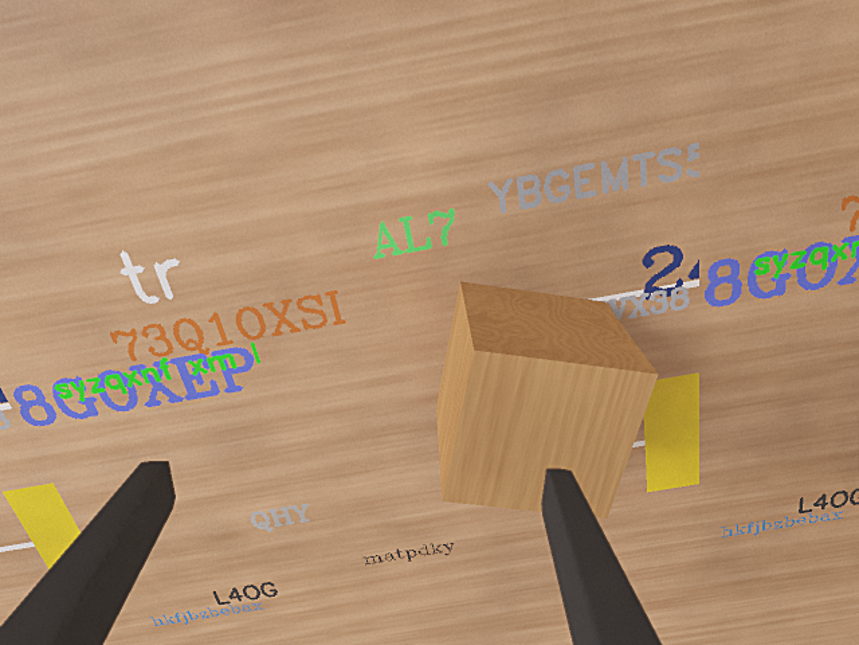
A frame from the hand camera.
1. Estimate the straight-line distance from the gripper tips to the block. Tell me briefly.
86 millimeters in a straight line.
2. Give the distance from the end effector fingertips to point column 211, row 608. Tell me briefly.
roughly 231 millimeters
3. Is point column 173, row 174 less than 370 millimeters from where the fingers end?
Yes.
4. Point column 854, row 62: still ahead of the fingertips after they advance 100 millimeters in the direction they face?
Yes.
5. teleop check: sideways distance from claw to point column 854, row 62? Tell me briefly.
Should be 152 millimeters to the right.
6. What is the vertical displacement of point column 854, row 62 from the gripper axis in the gripper frame? Answer in a sentence.
I'd say 64 millimeters up.
